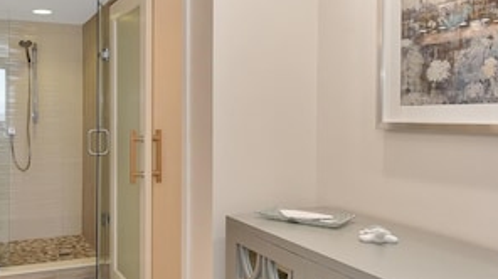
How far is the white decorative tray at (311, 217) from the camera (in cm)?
181.0
